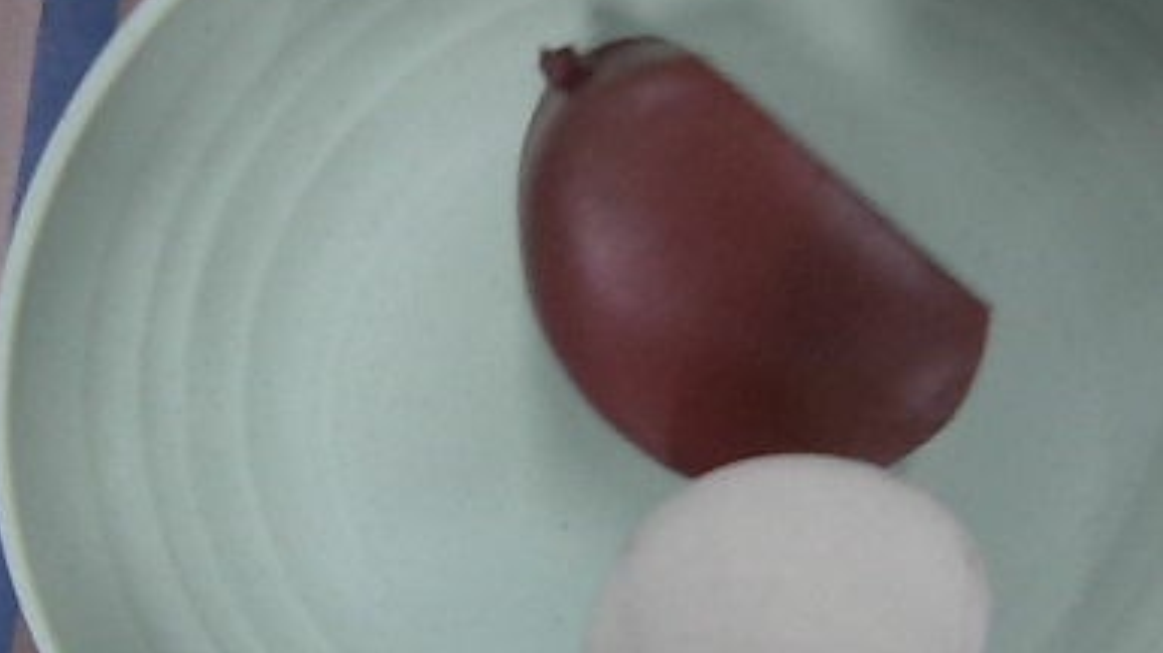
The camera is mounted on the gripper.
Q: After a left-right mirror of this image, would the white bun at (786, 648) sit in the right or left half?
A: Left
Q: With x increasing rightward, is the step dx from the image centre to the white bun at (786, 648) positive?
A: Yes
